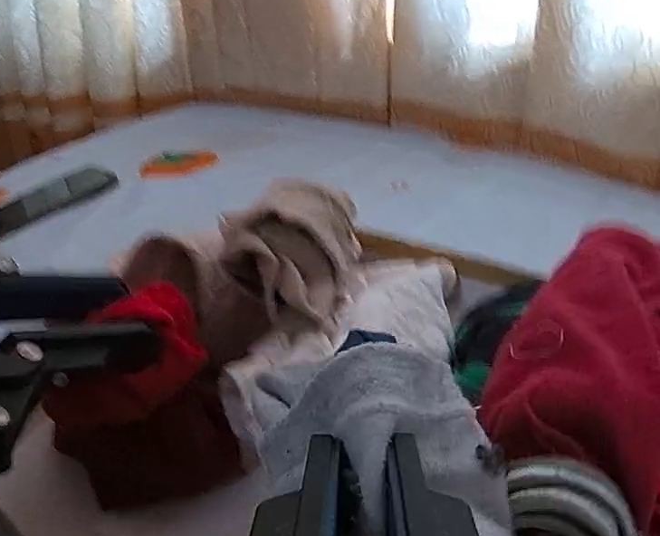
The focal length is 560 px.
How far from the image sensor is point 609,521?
121 millimetres

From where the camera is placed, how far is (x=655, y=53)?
48.6cm

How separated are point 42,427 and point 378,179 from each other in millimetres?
371

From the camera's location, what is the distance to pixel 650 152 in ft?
1.787

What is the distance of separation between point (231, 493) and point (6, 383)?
11.4 centimetres

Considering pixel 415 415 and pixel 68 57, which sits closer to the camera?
pixel 415 415

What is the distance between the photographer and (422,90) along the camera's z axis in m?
0.680

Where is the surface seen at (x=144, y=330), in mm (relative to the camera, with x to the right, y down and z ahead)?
(-63, 21, 183)

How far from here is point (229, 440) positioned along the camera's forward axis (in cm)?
21.9

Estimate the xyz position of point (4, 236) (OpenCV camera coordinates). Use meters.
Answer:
(-0.305, -0.034, 0.463)

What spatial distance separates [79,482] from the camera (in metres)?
0.217

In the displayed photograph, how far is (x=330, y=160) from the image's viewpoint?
56.8 centimetres

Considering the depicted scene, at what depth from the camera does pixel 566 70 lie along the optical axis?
0.559m

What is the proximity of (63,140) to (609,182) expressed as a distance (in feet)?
3.069

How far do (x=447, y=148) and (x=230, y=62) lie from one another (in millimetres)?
413

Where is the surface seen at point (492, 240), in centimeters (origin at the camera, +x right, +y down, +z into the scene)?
(12.5, -2.2, 42.2)

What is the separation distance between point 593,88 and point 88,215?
0.539m

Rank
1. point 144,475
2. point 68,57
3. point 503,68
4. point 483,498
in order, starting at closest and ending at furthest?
point 483,498
point 144,475
point 503,68
point 68,57

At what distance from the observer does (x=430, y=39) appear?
63.5 centimetres

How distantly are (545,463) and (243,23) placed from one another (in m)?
0.784

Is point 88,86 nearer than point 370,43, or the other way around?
point 370,43

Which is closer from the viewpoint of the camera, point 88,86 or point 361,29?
point 361,29

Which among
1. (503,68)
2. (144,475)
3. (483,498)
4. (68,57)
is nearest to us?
(483,498)
